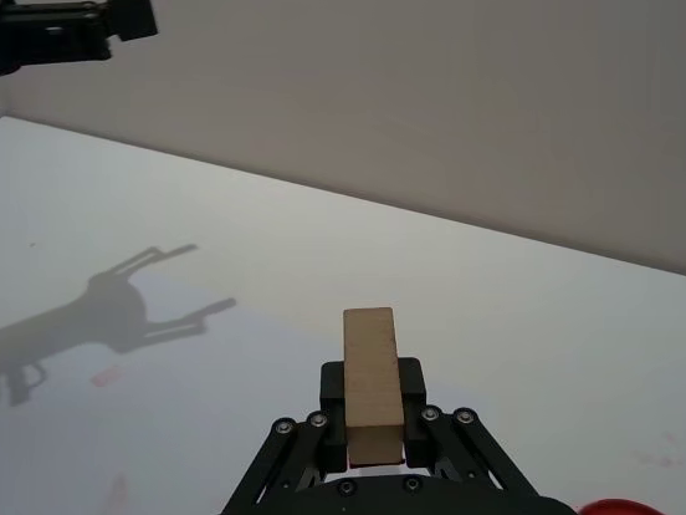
Ranking the spot at pixel x=119, y=260 and the stamp at x=372, y=380 by depth, the farther comes out as the spot at pixel x=119, y=260.
The estimated depth of the spot at pixel x=650, y=391 from the camera is 30.4 centimetres.
From the camera's viewpoint, the farther of the spot at pixel x=96, y=309 and the spot at pixel x=602, y=398 is the spot at pixel x=96, y=309.
The scene depth at the spot at pixel x=650, y=120 is 33.7 centimetres.
